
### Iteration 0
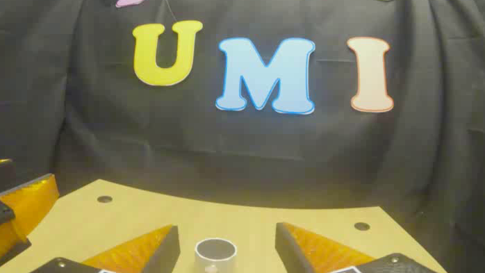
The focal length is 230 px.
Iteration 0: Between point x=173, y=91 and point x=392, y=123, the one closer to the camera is point x=392, y=123.

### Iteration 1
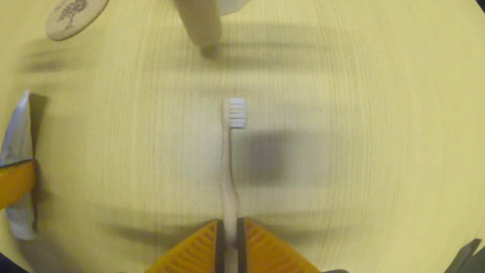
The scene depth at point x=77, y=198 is 142 mm.

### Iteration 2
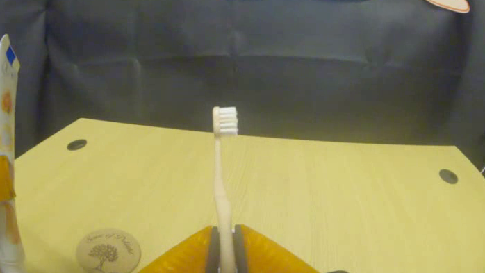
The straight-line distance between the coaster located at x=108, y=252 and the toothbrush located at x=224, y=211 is 200 mm.

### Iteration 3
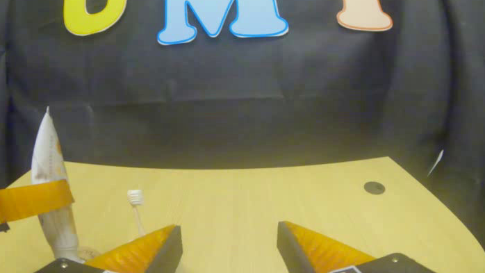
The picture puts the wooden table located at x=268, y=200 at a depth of 448 mm.
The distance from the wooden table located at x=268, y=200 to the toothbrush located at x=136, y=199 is 294 mm.
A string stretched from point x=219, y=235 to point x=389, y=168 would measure 482 mm.
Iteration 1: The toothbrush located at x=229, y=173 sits 146 mm from the camera.
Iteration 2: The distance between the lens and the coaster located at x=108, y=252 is 209 mm.
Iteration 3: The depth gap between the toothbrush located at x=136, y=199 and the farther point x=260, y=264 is 67 mm.
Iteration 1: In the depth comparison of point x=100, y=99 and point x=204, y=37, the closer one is point x=204, y=37.
